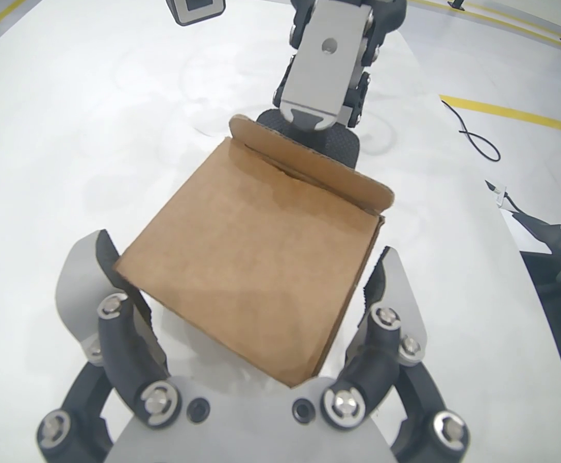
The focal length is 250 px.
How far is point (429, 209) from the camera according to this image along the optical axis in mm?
240

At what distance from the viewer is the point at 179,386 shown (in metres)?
0.057

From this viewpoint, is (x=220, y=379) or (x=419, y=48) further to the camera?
(x=419, y=48)

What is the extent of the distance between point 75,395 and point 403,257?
21.8 centimetres

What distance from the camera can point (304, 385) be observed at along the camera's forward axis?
0.198 ft

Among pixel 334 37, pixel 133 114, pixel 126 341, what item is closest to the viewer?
pixel 126 341

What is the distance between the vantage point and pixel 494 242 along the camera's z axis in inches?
9.33

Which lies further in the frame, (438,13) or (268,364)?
(438,13)

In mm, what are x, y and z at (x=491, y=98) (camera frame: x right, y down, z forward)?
(1312, -826, 1575)

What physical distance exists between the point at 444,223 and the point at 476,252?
0.035m

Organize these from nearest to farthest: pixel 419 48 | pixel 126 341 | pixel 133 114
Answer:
pixel 126 341 < pixel 133 114 < pixel 419 48

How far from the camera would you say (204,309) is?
8.5cm

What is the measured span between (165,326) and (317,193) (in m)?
0.122

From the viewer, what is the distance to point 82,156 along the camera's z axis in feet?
0.633

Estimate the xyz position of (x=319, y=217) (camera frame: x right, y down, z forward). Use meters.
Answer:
(0.017, -0.006, 0.109)

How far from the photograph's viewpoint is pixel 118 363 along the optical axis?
60 millimetres

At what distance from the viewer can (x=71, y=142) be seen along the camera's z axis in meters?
0.198

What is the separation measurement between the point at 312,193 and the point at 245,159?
3.5cm

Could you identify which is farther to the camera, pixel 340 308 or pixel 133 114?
pixel 133 114

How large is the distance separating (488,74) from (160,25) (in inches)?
89.48

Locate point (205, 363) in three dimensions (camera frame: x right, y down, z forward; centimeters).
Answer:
(-4.5, 8.0, 14.2)

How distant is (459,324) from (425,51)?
2.218 meters

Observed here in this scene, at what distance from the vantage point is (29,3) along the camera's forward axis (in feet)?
4.780
